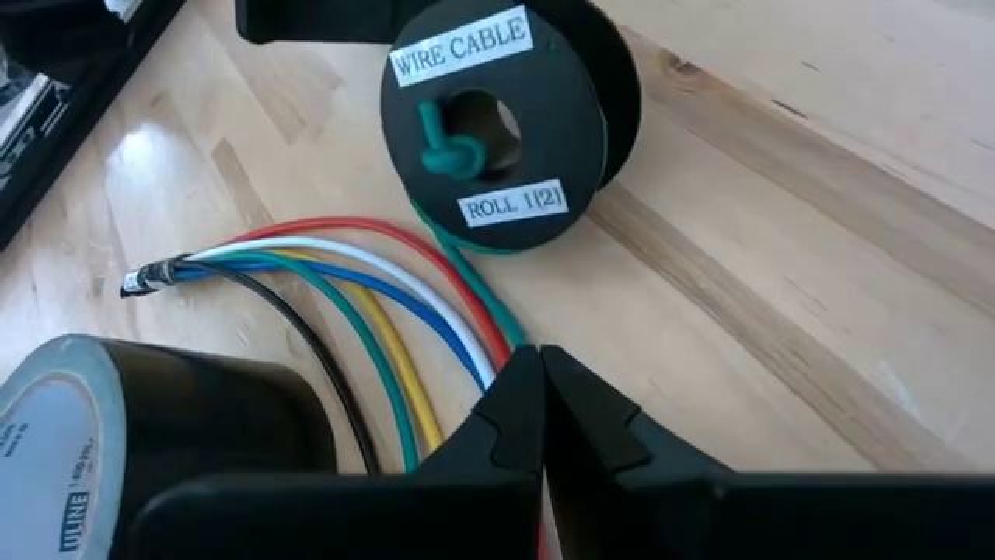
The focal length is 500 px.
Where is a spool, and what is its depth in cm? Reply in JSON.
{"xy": [495, 59], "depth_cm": 12.4}
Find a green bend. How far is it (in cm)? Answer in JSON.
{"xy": [246, 255], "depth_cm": 23.4}
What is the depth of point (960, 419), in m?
0.108
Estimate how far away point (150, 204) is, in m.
0.314
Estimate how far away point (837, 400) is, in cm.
12.0
